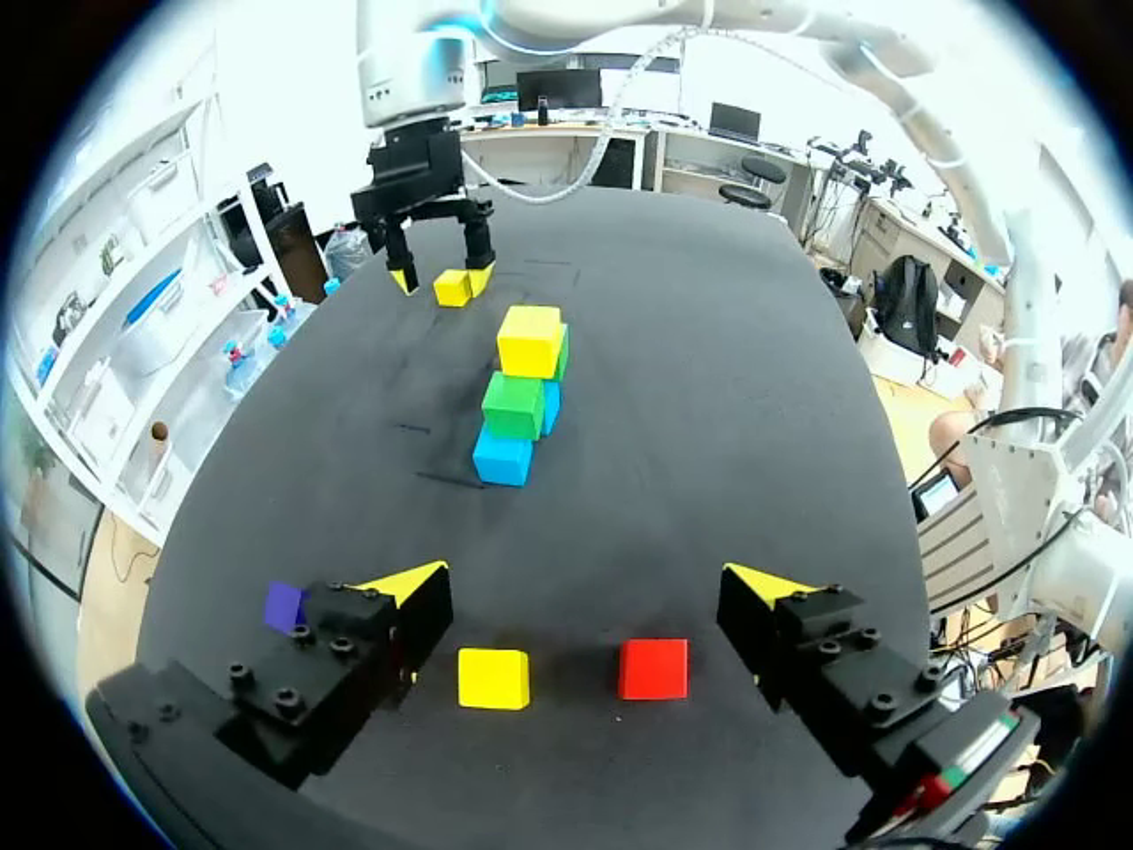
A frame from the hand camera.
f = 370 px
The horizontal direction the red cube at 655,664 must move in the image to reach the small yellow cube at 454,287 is left.
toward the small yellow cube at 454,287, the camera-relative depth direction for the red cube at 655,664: farther
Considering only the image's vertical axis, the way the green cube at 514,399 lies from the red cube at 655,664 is up.
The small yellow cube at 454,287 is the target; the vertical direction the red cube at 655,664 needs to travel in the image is up.
